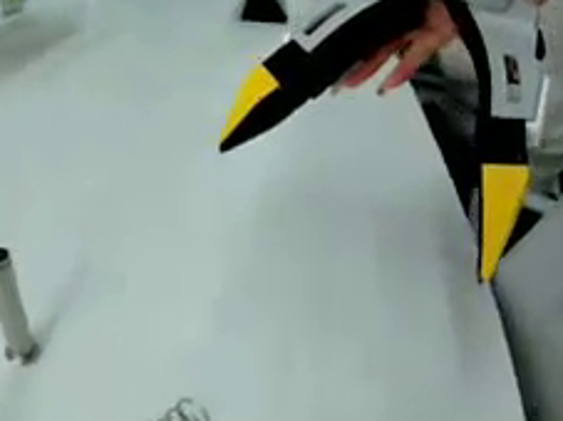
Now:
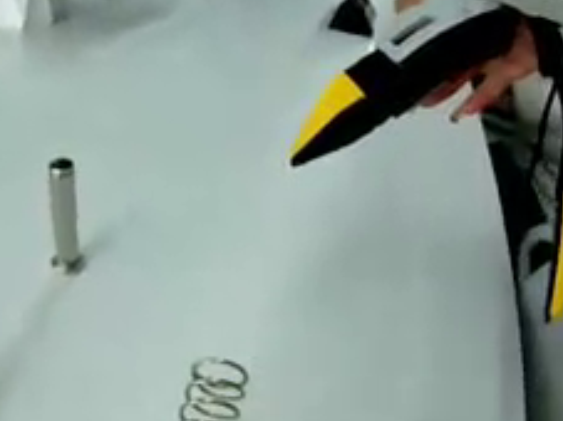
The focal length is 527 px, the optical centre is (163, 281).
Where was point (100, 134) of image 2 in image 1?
[29, 183]
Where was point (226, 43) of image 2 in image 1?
[141, 56]
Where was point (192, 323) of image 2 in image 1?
[167, 393]
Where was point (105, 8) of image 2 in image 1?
[9, 37]
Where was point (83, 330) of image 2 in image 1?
out of view
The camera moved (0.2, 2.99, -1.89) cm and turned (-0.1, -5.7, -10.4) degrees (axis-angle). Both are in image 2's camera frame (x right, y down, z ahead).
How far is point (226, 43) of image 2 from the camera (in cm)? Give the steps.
Match in image 1: (141, 56)
Lens distortion: too large to triangulate
Depth: about 58.3 cm
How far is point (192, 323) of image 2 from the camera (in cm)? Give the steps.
Match in image 1: (167, 393)
Lens distortion: small
Without the rotation = (167, 393) rotated by (0.1, 5.7, 10.4) degrees = (199, 396)
Disparity in y = 396 - 323 = 73 px
Pixels from centre = 396 - 281 = 115 px
Depth = (focal length * move down - pixels from centre * move ahead) / disparity = (527 * 2.99 - 115 * (-1.89)) / 73 = (1575.73 - (-217.35)) / 73 = 1793.08 / 73 = 24.6 cm
